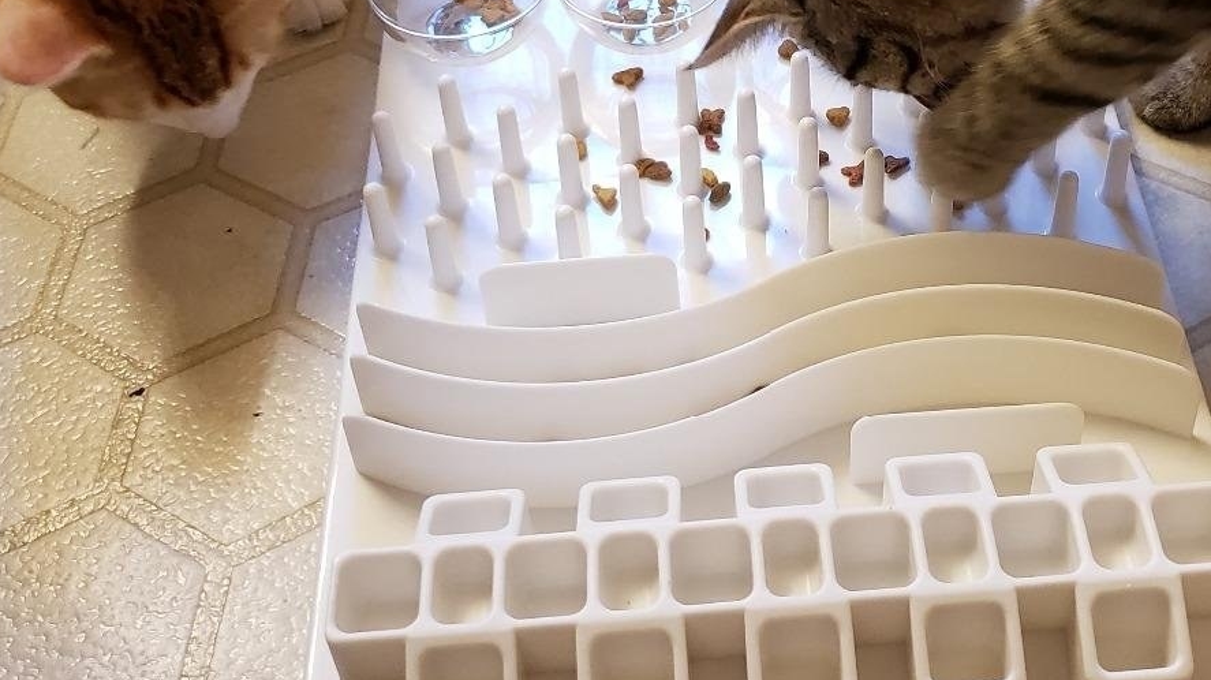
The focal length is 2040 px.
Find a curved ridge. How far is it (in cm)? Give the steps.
Pixel: (792, 417)
Edges: (365, 470), (1193, 376)
Size in pixels = sqrt((1193 - 365)^2 + (470 - 376)^2) = 833 px
Physical size: about 27.8 cm
Distance = focal length * physical size / size in pixels = 2040 * 27.8 / 833 = 68.1 cm
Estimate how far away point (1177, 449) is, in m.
0.692
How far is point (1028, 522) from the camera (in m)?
0.622
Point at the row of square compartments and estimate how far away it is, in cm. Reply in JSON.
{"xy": [789, 559], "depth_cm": 62.5}
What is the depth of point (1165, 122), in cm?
80.0
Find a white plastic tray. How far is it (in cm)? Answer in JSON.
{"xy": [761, 494], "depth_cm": 63.9}
